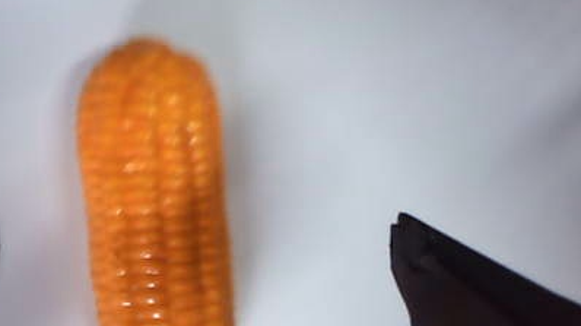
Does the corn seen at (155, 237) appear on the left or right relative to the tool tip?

left

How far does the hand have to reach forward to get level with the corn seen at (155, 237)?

around 0.055 meters

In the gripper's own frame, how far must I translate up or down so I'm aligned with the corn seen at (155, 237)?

0.034 meters down

